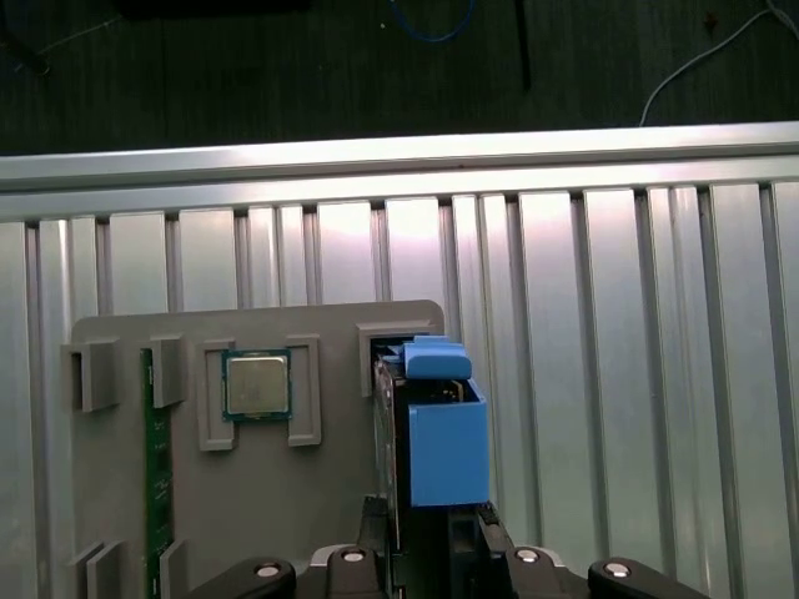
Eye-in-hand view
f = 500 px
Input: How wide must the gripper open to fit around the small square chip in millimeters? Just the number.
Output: 34
